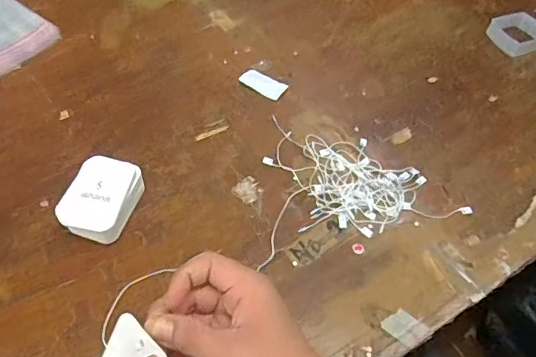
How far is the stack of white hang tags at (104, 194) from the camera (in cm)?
43.1
